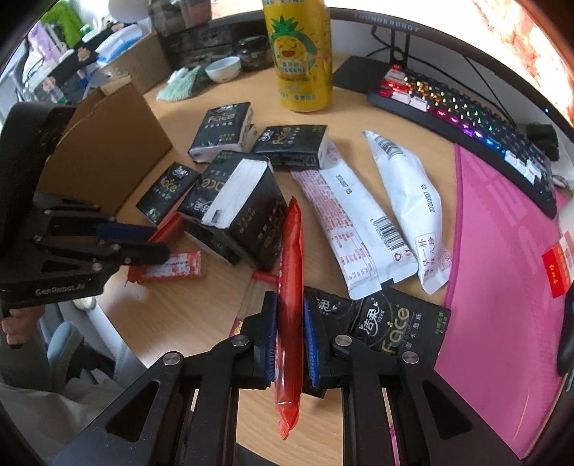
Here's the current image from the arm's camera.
Please tell me the depth of the surface at [307, 250] as seen from the camera. [centimetres] Leave out the unit. -> 16.9
Given the surface at [421, 344] and the surface at [205, 99], return the one farther from the camera. -> surface at [205, 99]
Could you tell me how far apart the surface at [307, 250] and the surface at [268, 241] really are? [centimetres] Leave out the unit. -> 3.5
The surface at [462, 181] and the surface at [268, 241]: which of them is farther from the lens? -> surface at [462, 181]
Distance of the surface at [250, 307] from the lens? [centimetres] Leave out the unit. -> 15.5
what is distance of the surface at [294, 359] to the camera
[centimetres] Leave out the unit. -> 9.8
